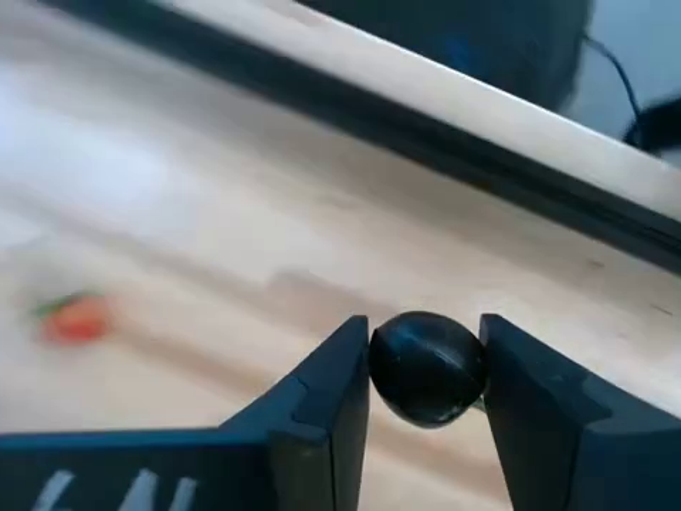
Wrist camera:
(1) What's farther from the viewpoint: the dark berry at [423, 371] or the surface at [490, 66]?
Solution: surface at [490, 66]
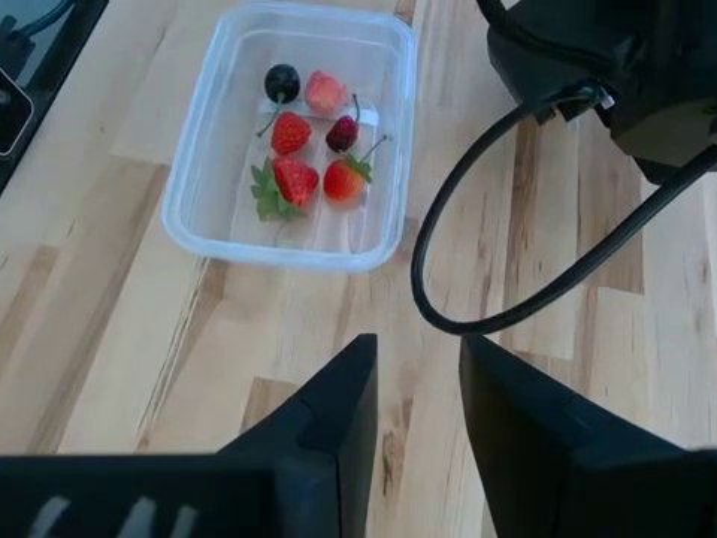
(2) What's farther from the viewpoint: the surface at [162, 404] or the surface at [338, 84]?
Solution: surface at [338, 84]
